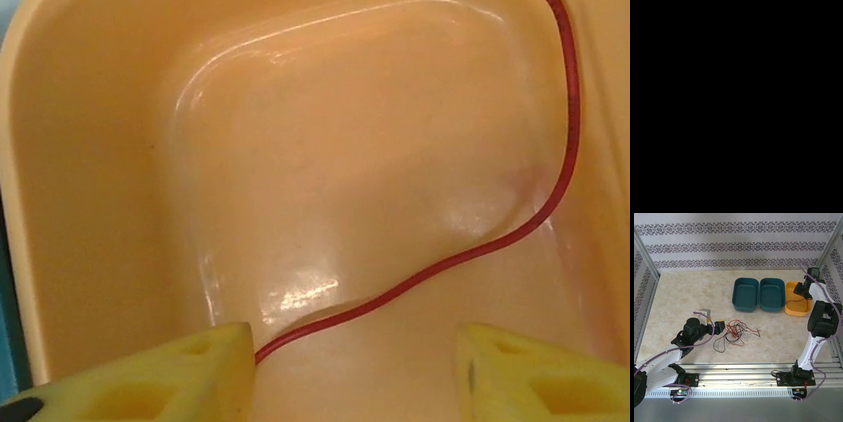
Prompt: Which way to the orange bin at <78, 106> from the tool tip, left or right?
Response: left

Prompt: depth of the orange bin at <78, 106>
Measure in inches. Just the number.
Response: 5.8

Prompt: Per the end effector's camera, does it need to go up or down to point at the orange bin at <78, 106>?
Response: up

